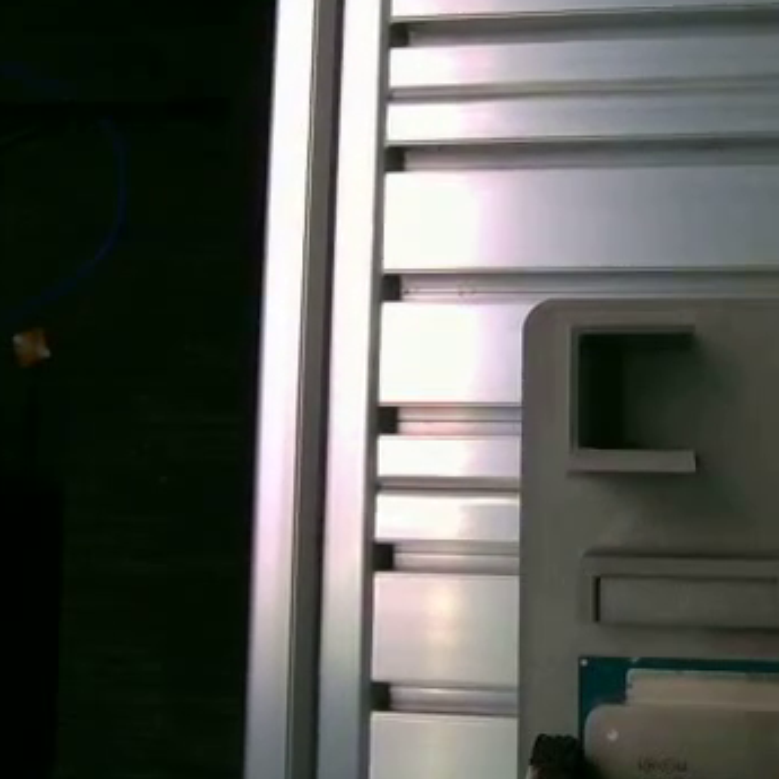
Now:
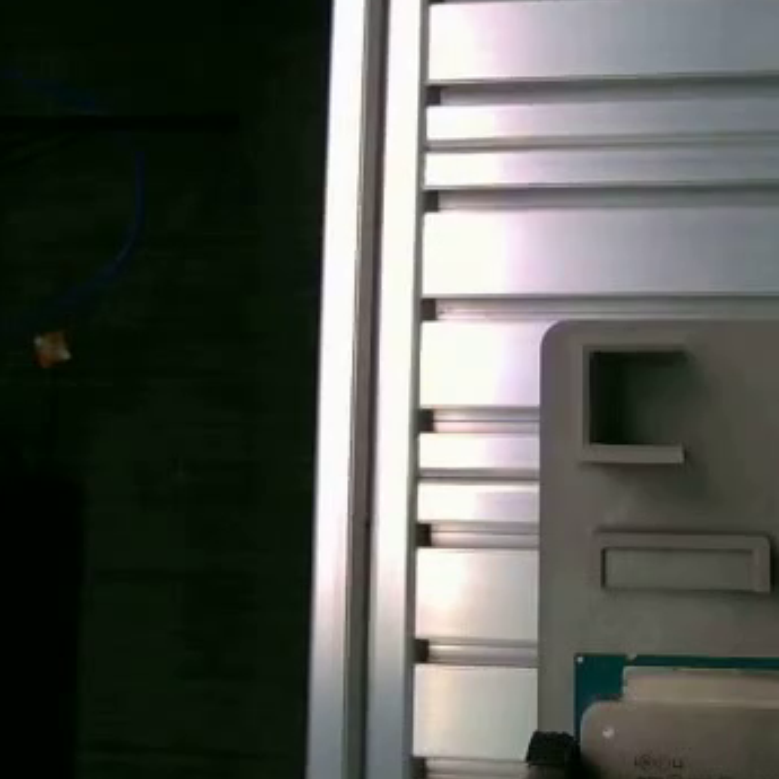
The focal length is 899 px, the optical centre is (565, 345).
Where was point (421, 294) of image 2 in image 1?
[381, 269]
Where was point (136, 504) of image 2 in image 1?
[118, 509]
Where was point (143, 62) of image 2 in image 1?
[126, 49]
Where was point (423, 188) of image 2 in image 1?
[385, 144]
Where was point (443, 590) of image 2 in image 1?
[406, 622]
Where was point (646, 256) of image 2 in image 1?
[649, 223]
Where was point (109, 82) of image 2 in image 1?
[91, 70]
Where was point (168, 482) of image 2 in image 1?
[151, 485]
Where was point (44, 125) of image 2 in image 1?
[23, 114]
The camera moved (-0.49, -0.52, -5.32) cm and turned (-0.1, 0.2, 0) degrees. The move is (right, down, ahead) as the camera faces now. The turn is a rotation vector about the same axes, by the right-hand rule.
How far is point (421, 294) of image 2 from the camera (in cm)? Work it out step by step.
Match in image 1: (381, 269)
Lens distortion: small
Without the rotation = (381, 269) rotated by (0.1, -0.2, 0) degrees = (378, 267)
Parallax in x = 378 - 421 = -43 px
Pixels from centre = 378 - 565 = -187 px
Depth = (focal length · move right - pixels from centre · move ahead) / parallax = (899 · (-0.49) - (-187) · (-5.32)) / (-43) = (-440.51 - 994.84) / (-43) = -1435.35 / (-43) = 33.4 cm
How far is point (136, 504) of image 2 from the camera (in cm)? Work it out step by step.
Match in image 1: (118, 509)
Lens distortion: small
Without the rotation = (118, 509) rotated by (0.1, -0.2, 0) degrees = (114, 508)
Parallax in x = 114 - 136 = -22 px
Pixels from centre = 114 - 565 = -451 px
Depth = (focal length · move right - pixels from centre · move ahead) / parallax = (899 · (-0.49) - (-451) · (-5.32)) / (-22) = (-440.51 - 2399.32) / (-22) = -2839.83 / (-22) = 129.1 cm
